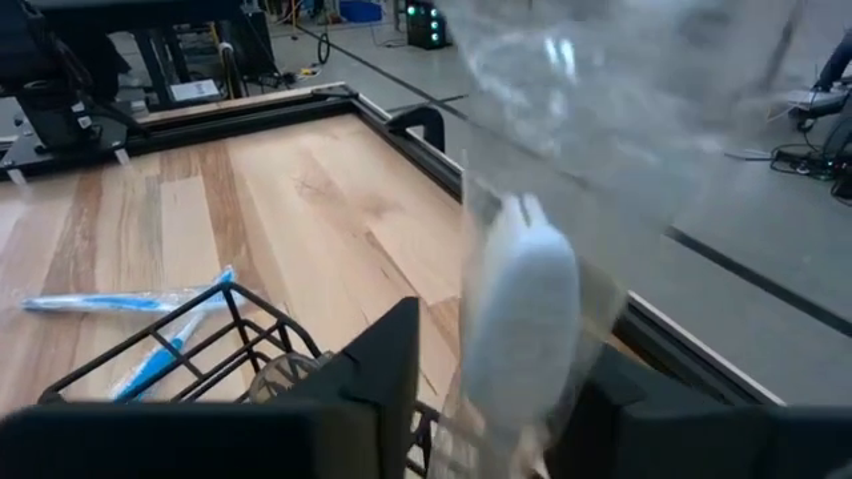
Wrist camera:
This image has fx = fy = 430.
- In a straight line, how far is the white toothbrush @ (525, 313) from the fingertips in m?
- approx. 0.050 meters
